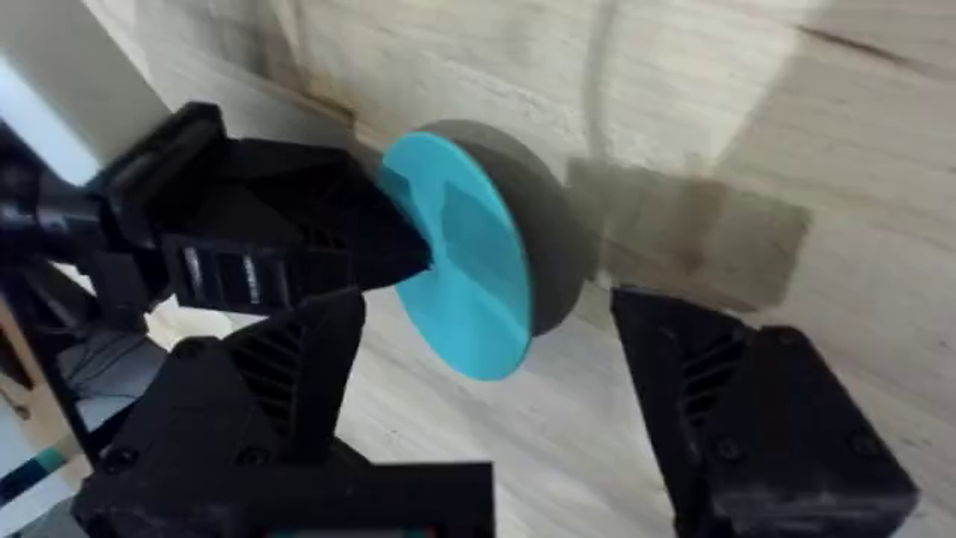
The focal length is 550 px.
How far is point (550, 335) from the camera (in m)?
0.262
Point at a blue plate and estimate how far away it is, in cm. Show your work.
Location: (466, 299)
Opposite edges: (438, 136), (481, 379)
Apparent size = sqrt((481 - 438)^2 + (379 - 136)^2) = 247 px
Physical size ≈ 11.0 cm
Depth = focal length * physical size / apparent size = 550 * 11.0 / 247 = 24.5 cm
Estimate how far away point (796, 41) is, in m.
0.154
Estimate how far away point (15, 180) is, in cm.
22.3
